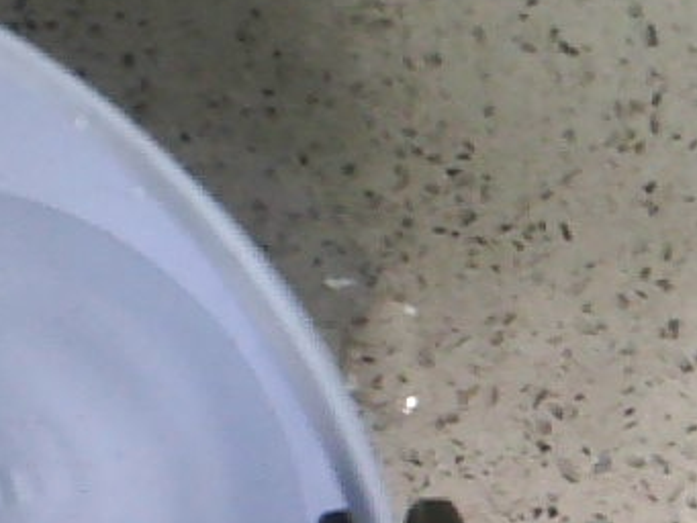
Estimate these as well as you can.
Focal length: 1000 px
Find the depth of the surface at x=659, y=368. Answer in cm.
16 cm.

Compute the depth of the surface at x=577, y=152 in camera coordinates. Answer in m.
0.16 m.

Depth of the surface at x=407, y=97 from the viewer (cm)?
16 cm.

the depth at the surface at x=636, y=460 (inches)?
6 in.

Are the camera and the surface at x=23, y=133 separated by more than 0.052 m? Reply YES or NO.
YES.

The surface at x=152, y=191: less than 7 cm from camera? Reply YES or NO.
NO.

